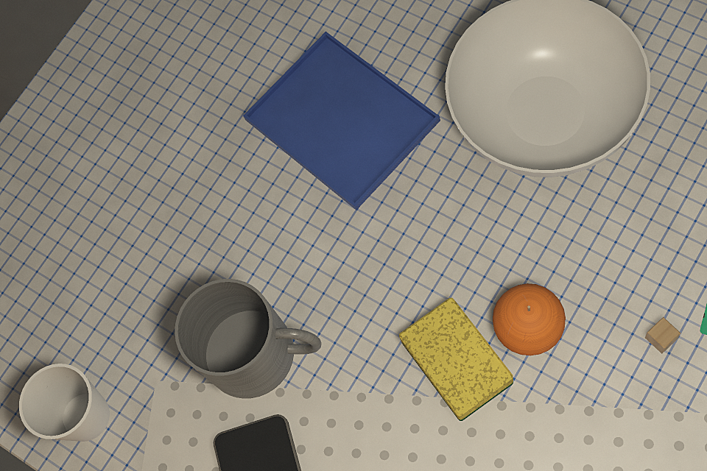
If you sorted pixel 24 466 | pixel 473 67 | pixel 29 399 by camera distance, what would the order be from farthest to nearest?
pixel 24 466
pixel 473 67
pixel 29 399

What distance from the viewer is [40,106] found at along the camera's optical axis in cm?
121.6

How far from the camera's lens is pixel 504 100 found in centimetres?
112.7

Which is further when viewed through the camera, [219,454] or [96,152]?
[96,152]

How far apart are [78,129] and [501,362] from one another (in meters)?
0.54

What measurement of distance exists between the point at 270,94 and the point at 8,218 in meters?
0.31

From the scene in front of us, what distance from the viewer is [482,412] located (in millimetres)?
1022

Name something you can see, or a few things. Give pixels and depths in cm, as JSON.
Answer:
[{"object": "mug", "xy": [236, 336], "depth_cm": 108.1}, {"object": "sponge", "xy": [456, 359], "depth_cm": 101.5}]

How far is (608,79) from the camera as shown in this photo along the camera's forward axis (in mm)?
1104

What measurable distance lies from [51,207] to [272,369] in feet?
1.09

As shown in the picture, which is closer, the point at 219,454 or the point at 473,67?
the point at 219,454

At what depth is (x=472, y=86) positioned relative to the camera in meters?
1.12

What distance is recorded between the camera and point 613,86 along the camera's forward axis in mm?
1099

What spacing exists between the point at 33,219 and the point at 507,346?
0.53 m

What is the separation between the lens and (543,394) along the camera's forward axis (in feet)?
3.35

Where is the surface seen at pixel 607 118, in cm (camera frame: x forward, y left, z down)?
(109.4, -25.7, -11.8)

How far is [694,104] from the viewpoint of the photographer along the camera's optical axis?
3.608 feet

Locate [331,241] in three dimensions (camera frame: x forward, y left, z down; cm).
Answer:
(110.6, 2.2, 0.6)
